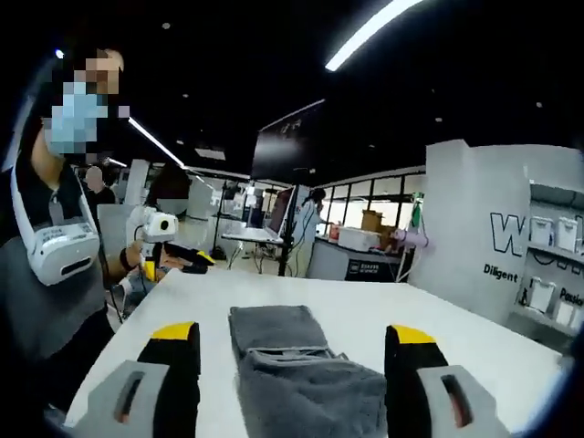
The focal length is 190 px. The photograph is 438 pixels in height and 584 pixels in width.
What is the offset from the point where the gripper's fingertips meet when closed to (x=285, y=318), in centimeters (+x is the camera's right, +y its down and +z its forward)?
(-2.8, 11.3, 23.6)

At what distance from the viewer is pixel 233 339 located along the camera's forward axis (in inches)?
12.34

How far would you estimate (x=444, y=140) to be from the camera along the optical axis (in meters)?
1.973

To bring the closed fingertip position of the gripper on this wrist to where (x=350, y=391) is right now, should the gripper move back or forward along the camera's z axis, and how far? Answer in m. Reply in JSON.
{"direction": "forward", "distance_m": 0.043}

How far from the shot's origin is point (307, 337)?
0.316 m

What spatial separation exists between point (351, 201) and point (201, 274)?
527.9 centimetres

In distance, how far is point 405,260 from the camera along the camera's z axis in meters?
2.448

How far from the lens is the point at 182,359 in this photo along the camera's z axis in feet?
0.206

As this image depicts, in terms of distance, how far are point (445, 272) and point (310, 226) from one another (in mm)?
2111

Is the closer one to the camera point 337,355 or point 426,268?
point 337,355

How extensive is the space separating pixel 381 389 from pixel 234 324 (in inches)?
10.77

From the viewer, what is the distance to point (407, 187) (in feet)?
11.380

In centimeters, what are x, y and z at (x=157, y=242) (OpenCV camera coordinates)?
(-30.8, 1.6, 35.9)

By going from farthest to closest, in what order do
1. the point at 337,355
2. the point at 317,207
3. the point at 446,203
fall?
1. the point at 317,207
2. the point at 446,203
3. the point at 337,355

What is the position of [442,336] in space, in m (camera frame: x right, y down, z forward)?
(0.440, 0.299, 0.384)

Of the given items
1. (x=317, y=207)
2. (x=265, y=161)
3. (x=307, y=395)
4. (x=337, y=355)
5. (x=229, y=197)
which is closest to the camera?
(x=307, y=395)

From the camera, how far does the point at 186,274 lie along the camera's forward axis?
0.564 metres

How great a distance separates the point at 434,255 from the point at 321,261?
1683 millimetres

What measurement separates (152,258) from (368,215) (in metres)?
2.964

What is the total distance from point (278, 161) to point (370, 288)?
0.748 metres

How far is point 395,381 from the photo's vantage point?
58 mm

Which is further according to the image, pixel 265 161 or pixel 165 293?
pixel 265 161

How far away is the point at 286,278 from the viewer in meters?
0.761

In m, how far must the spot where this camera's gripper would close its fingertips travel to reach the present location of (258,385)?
0.145

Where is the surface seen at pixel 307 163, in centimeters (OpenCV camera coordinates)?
(5.5, -28.7, 73.5)

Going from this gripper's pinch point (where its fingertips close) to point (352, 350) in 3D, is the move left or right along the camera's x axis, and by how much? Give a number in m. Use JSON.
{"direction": "right", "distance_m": 0.112}

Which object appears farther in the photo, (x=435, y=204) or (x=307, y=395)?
(x=435, y=204)
